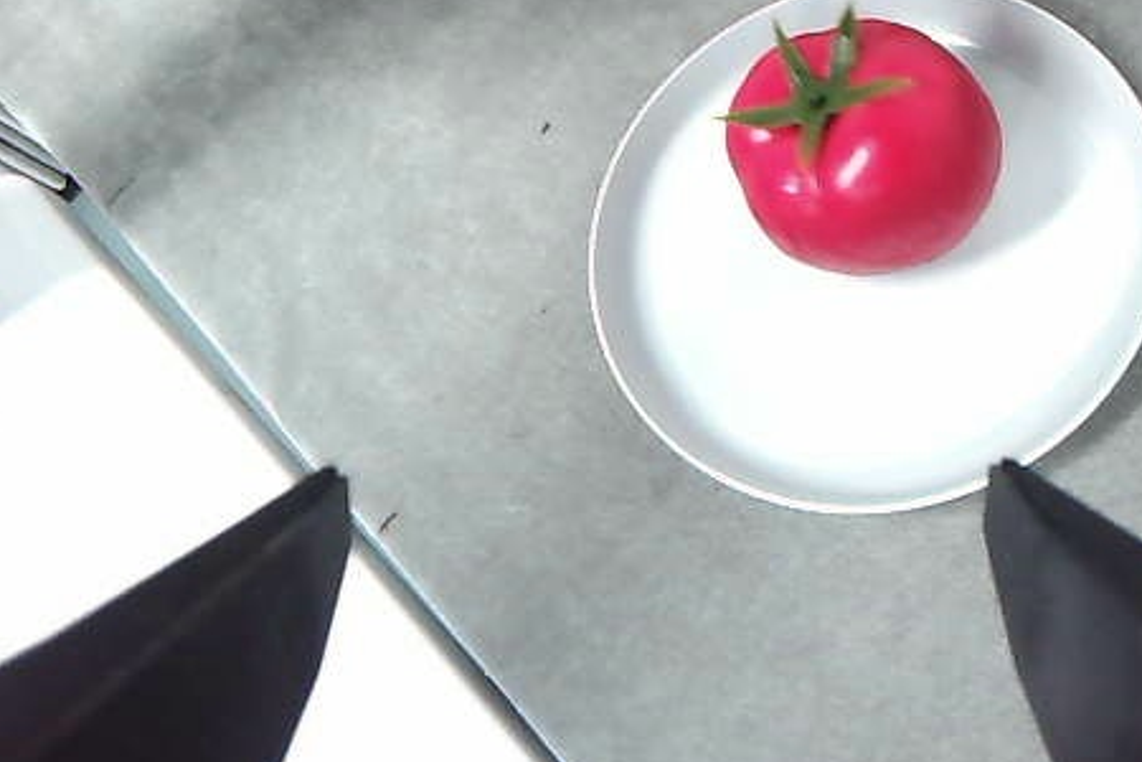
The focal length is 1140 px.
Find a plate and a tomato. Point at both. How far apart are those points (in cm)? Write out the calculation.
Plate: at (826, 392), depth: about 36.4 cm
Tomato: at (864, 138), depth: about 32.1 cm
Difference in the image plane: about 7.8 cm
Depth difference = 36.4 - 32.1 = 4.3 cm
Straight-line distance = sqrt(difference in the image plane^2 + depth difference^2) = sqrt(7.8^2 + 4.3^2) = 8.9 cm
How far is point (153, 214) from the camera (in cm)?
50.7
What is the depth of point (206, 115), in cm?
52.1
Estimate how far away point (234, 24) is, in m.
0.54
